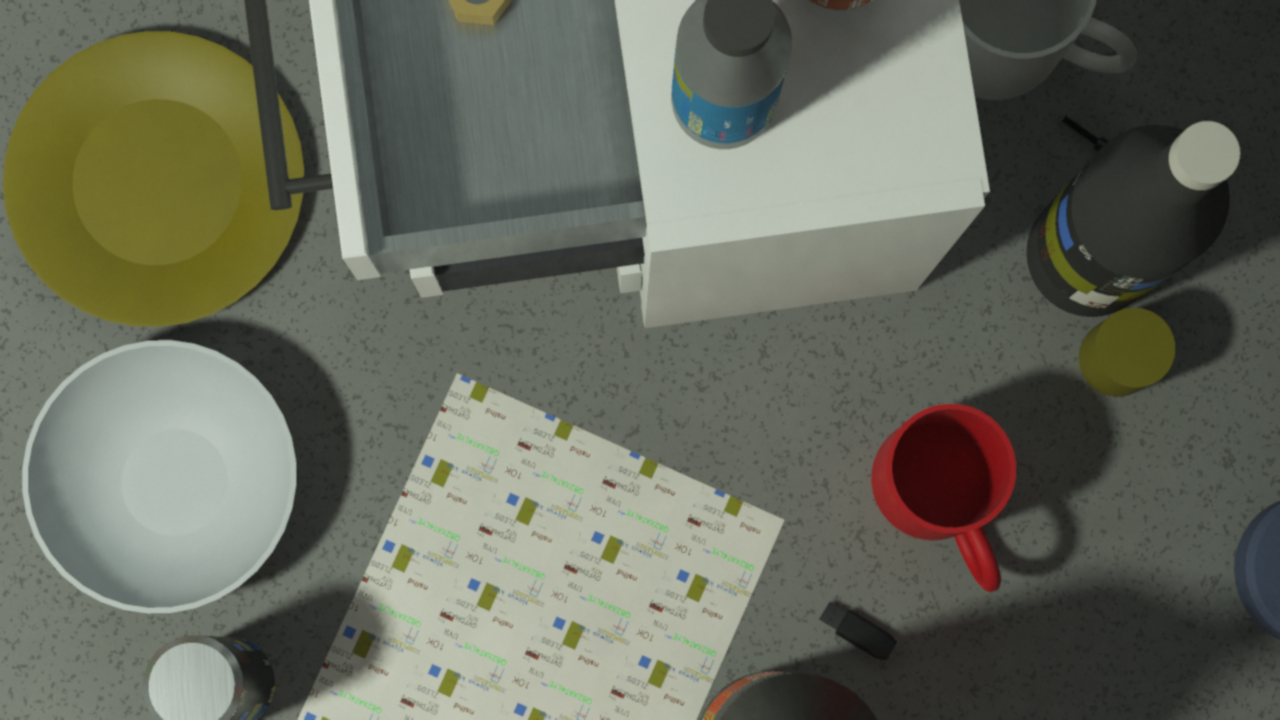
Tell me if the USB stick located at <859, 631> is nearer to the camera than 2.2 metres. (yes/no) yes
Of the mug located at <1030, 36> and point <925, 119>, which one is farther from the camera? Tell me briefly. Probably the mug located at <1030, 36>.
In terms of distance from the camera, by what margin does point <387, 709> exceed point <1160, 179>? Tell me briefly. 0.22 metres, approximately.
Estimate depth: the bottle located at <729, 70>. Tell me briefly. Roughly 1.09 metres.
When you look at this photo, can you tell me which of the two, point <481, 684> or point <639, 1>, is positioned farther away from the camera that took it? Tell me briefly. Point <481, 684> is further away.
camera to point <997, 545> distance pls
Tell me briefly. 1.48 metres from the camera.
